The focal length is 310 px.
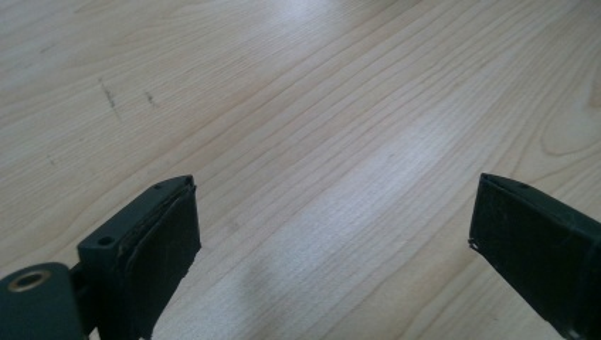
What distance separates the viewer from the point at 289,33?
205mm

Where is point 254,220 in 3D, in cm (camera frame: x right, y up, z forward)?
(-2.3, -2.4, 14.9)

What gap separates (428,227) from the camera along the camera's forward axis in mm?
142

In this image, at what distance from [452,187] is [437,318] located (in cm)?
6.0

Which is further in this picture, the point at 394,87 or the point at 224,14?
the point at 224,14

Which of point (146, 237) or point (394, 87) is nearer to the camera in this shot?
point (146, 237)

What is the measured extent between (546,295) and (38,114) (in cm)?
25.8

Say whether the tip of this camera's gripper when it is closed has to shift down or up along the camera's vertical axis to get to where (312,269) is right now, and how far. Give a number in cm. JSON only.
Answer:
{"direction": "down", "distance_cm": 3.7}

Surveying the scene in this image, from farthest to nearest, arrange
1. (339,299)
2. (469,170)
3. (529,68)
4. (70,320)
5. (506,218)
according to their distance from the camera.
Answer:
(529,68), (469,170), (339,299), (506,218), (70,320)

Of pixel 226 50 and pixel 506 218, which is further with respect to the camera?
pixel 226 50

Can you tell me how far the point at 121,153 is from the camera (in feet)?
0.564

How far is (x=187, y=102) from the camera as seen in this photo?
18.5 centimetres

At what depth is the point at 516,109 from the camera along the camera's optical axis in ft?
0.547

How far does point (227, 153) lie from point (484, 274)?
135 mm

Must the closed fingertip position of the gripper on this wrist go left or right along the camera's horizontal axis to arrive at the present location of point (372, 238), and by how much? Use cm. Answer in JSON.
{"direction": "right", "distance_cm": 2.3}

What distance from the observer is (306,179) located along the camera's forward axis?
0.515 feet

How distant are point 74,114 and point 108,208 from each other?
0.074m

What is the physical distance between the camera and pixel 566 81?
0.567ft

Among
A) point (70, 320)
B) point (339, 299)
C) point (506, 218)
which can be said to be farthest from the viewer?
point (339, 299)

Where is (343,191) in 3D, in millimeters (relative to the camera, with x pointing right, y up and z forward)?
(21, -11, 152)

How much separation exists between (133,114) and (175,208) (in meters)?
0.132

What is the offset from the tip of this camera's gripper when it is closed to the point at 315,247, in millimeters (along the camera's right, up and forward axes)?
(-3, -28, 28)

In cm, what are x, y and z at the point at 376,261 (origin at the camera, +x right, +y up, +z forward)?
(3.4, -4.1, 13.7)

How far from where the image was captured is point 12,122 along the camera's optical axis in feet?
0.615

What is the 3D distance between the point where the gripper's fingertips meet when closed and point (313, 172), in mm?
46

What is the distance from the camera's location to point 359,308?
5.07 inches

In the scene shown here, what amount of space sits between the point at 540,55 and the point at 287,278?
7.68 inches
